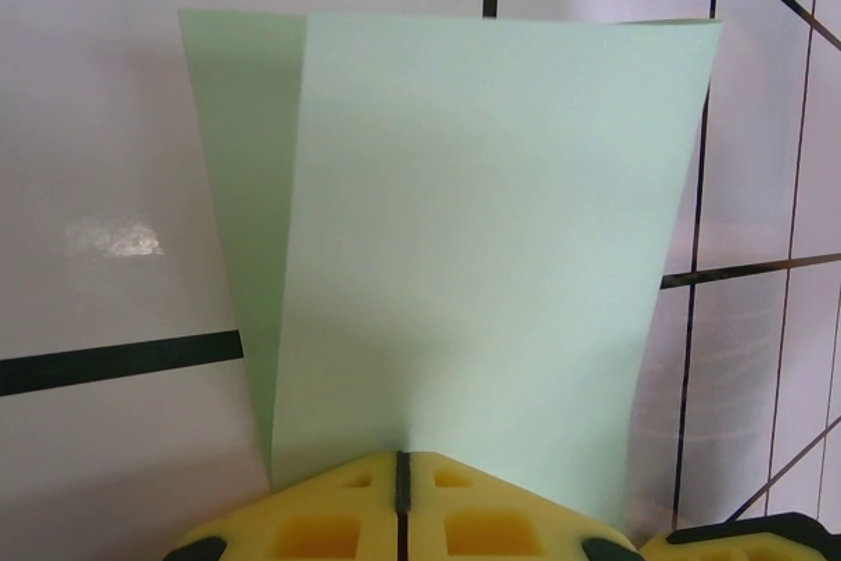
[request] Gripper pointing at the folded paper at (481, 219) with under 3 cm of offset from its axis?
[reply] No.
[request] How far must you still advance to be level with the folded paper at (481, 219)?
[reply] 0.018 m.
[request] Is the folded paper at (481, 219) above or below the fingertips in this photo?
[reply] Above.
